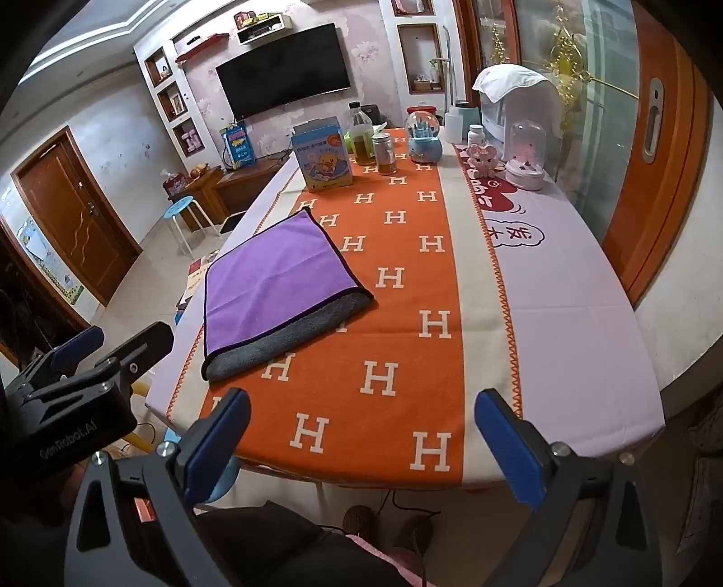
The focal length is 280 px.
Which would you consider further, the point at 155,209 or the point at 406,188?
the point at 155,209

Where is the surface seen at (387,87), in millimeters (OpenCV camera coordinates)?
(200, -1791, 1692)

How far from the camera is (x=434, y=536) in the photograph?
72.3 centimetres

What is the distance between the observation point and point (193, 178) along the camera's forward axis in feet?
7.404

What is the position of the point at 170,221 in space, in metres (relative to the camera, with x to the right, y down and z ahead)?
(-2.241, -1.037, 2.548)

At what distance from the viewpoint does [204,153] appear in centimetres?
228.0

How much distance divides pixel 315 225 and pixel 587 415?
0.602m

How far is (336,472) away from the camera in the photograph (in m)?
0.282

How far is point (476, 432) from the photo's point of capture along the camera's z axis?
275 mm

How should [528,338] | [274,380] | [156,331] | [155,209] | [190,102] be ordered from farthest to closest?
[155,209] → [190,102] → [274,380] → [528,338] → [156,331]

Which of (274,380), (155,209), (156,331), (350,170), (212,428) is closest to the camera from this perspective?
(212,428)

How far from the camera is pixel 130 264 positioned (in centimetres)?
274.9

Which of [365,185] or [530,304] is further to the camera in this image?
[365,185]

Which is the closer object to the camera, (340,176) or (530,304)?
(530,304)

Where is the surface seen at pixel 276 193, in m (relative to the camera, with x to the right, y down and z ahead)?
(-0.259, -0.354, 0.760)

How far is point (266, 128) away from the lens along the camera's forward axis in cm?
212.4

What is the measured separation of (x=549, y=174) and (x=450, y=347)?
64.5 cm

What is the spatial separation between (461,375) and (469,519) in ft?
2.730

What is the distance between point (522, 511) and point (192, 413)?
1094mm

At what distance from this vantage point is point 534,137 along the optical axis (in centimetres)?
45.7

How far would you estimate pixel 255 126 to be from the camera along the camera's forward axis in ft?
6.916

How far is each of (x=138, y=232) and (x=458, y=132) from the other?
4.145m

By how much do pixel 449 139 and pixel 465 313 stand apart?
0.729m
